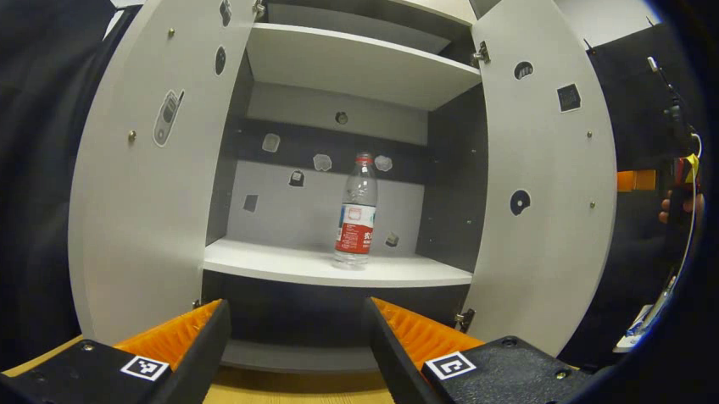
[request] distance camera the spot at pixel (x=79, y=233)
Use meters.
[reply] About 0.086 meters.
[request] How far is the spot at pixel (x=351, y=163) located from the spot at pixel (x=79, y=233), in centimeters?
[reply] About 60.3 centimeters.
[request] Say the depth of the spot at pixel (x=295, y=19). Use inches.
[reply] About 20.1 inches.
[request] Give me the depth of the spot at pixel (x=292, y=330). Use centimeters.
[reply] About 53.4 centimeters.
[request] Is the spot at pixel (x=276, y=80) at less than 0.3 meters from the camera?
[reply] No.
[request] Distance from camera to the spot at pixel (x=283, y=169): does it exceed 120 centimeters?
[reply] No.
